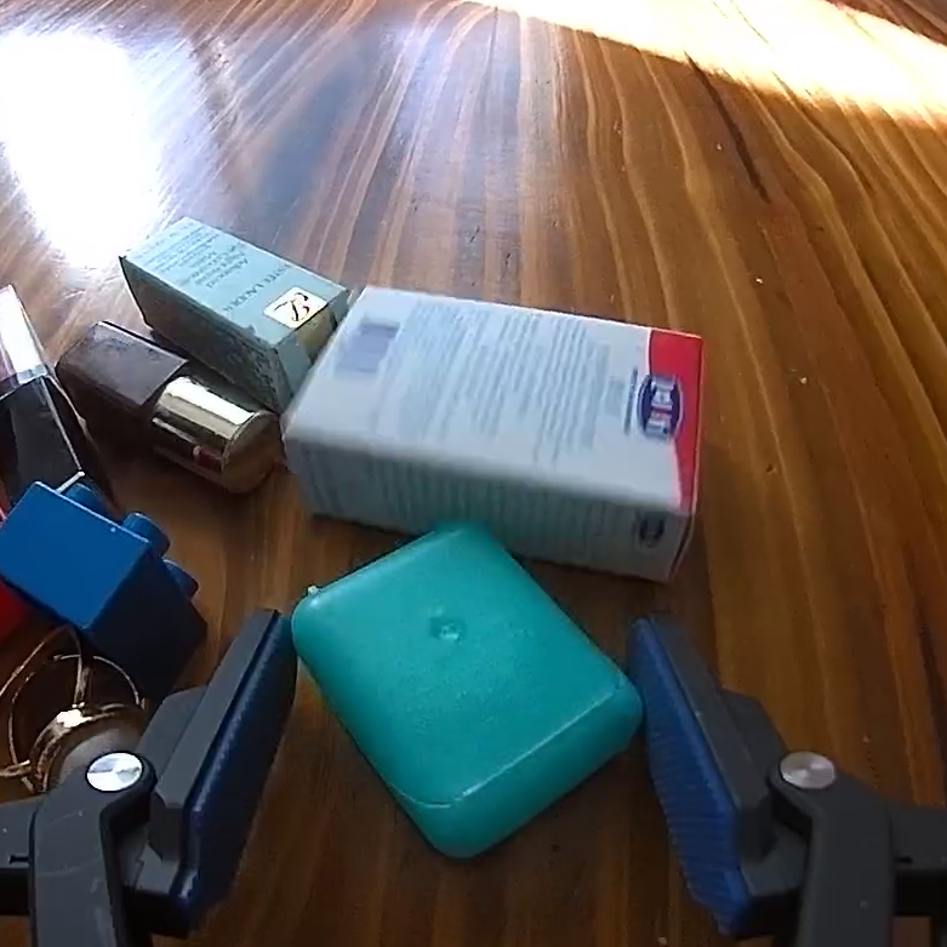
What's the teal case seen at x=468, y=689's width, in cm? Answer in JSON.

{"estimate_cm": 3.8}

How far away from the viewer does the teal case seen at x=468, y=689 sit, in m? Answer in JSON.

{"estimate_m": 0.105}

